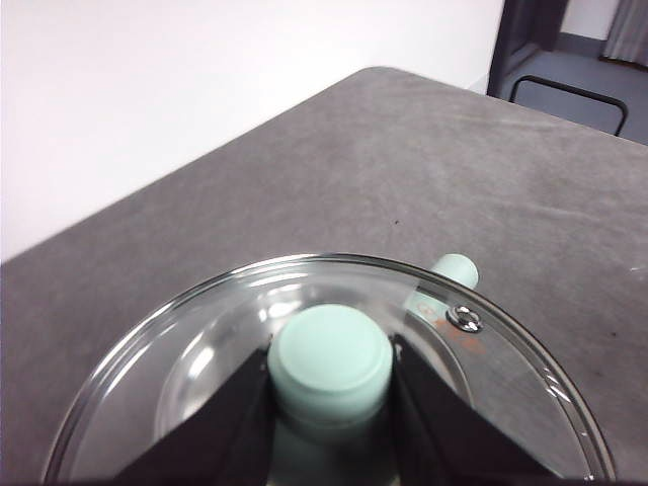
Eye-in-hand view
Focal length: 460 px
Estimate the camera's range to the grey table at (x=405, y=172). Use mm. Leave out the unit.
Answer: 621
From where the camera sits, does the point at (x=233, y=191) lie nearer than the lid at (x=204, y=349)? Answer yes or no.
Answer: No.
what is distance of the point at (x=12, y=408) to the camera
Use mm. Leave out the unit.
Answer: 372
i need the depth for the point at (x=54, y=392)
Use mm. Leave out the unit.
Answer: 383
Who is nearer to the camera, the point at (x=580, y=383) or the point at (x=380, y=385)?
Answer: point at (x=380, y=385)
